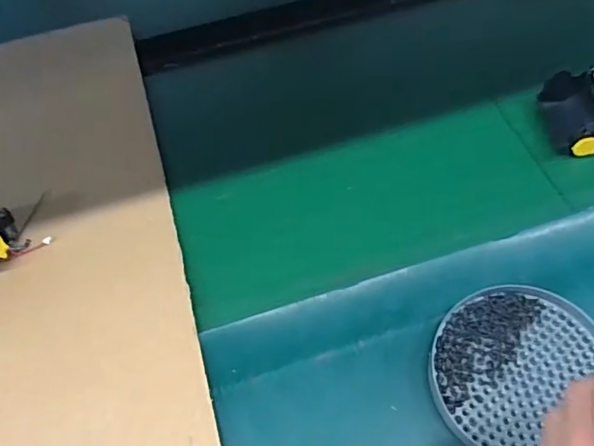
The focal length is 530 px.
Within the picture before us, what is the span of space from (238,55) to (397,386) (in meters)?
0.39

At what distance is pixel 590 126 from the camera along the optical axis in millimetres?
417

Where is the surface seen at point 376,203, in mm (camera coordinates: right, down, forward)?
(70, -17, 469)

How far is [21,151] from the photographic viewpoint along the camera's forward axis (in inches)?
19.31

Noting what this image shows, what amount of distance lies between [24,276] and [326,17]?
397 mm

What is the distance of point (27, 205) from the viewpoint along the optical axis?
451mm

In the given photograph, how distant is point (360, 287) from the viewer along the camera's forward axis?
1.257 ft

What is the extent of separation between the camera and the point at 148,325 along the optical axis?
386mm

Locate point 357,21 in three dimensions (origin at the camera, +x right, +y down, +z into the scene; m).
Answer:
(0.067, -0.221, 0.590)

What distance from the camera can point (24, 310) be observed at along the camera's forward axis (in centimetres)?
40.7

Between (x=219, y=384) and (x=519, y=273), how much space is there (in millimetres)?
229

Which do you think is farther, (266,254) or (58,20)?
(58,20)

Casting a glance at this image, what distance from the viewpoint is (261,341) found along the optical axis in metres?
0.37

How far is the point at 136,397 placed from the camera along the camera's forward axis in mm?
353

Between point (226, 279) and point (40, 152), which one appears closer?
point (226, 279)

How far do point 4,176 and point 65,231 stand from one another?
92 mm

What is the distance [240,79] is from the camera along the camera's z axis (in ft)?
1.92

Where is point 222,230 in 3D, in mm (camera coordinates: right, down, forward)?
(-62, 7, 442)

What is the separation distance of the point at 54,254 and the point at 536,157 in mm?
406

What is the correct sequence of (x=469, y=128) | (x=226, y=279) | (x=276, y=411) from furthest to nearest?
1. (x=469, y=128)
2. (x=226, y=279)
3. (x=276, y=411)

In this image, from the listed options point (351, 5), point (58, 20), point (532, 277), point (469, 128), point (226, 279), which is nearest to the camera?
point (532, 277)

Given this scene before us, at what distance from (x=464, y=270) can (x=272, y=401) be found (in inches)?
6.57
